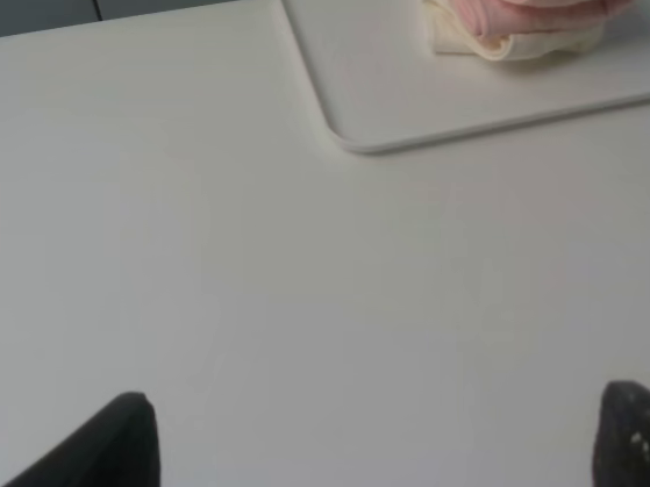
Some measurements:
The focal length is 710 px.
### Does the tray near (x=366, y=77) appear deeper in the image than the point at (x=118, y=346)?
yes

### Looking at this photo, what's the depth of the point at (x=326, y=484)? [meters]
I'd say 0.354 m.

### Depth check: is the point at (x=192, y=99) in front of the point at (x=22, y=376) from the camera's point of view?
no

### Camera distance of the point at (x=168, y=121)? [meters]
It's 0.519 m away.

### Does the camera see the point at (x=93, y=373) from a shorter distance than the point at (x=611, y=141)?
yes

